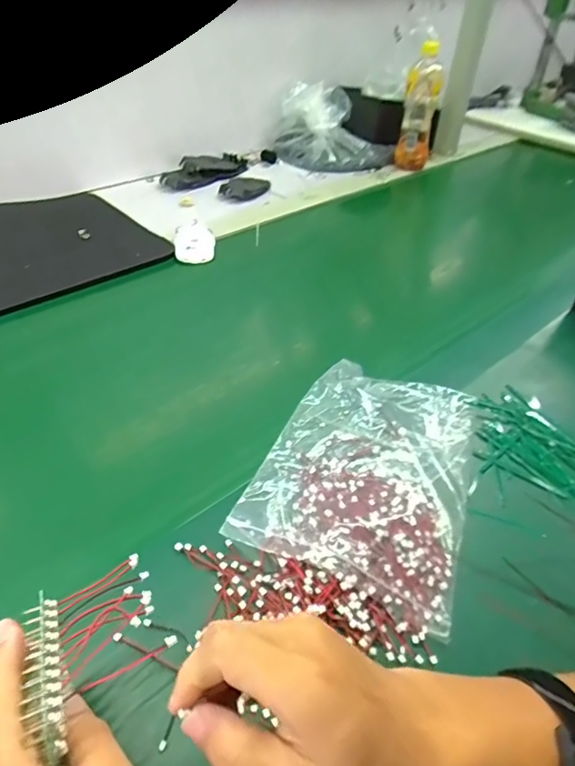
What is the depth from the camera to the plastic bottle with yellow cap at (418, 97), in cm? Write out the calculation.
Edge pixels: (432, 39), (410, 170)
Actual size parallel to the image plane ≈ 25.8 cm
Size in pixels = √((432 − 410)² + (170 − 39)²) = 133 px
Focal length ≈ 510 px
Distance = focal length × actual size ÷ size in pixels = 510 × 25.8 ÷ 133 = 98.9 cm
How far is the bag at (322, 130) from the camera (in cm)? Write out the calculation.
Edge pixels: (271, 147), (393, 147)
Actual size parallel to the image plane ≈ 24.7 cm
Size in pixels = 393 − 271 = 122 px
Distance = focal length × actual size ÷ size in pixels = 510 × 24.7 ÷ 122 = 103.3 cm
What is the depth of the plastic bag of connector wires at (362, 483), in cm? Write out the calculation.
Edge pixels: (225, 518), (450, 627)
Actual size parallel to the image plane ≈ 21.7 cm
Size in pixels = √((450 − 225)² + (627 − 518)²) = 250 px
Distance = focal length × actual size ÷ size in pixels = 510 × 21.7 ÷ 250 = 44.3 cm
